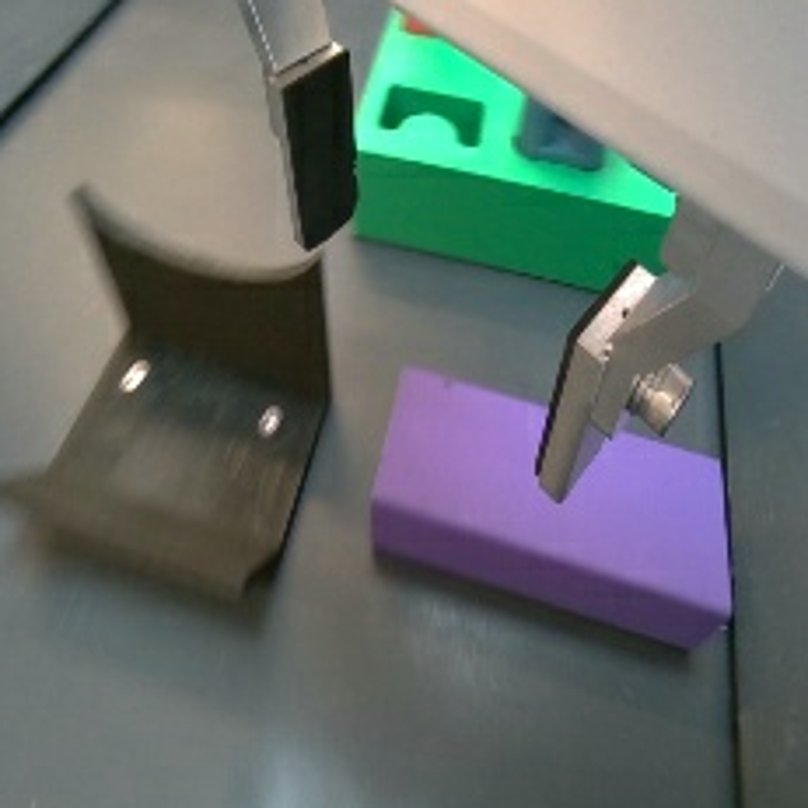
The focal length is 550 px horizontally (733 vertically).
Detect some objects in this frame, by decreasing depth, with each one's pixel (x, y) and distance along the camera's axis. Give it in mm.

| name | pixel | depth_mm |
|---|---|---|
| green block | [442, 169] | 309 |
| purple block | [641, 540] | 228 |

